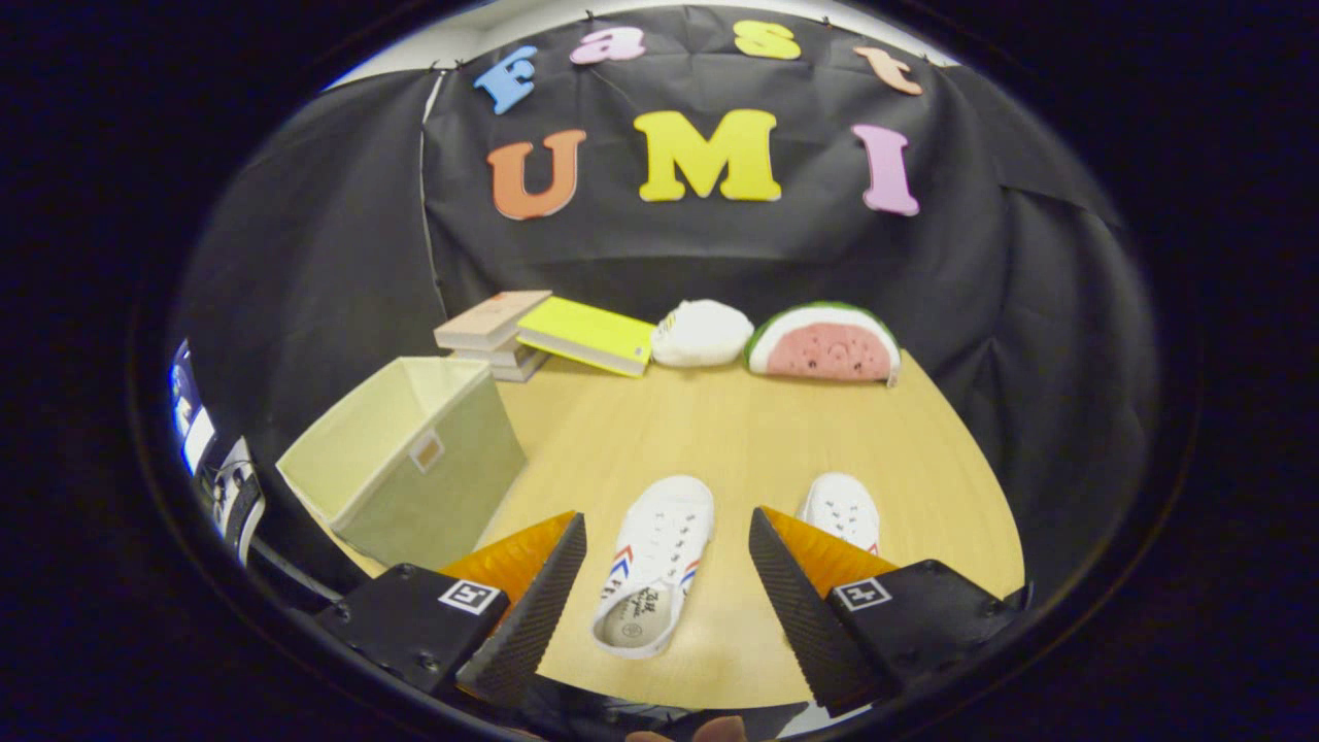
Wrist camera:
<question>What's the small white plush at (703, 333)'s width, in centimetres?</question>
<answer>18.9</answer>
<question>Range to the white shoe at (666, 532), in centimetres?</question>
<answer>25.5</answer>
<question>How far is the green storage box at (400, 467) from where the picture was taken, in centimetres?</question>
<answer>19.7</answer>
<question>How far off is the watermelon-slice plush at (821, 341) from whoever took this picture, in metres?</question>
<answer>0.525</answer>
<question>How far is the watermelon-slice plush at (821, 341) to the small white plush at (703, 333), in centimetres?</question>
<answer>21.1</answer>
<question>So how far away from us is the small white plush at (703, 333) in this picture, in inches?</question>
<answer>23.2</answer>
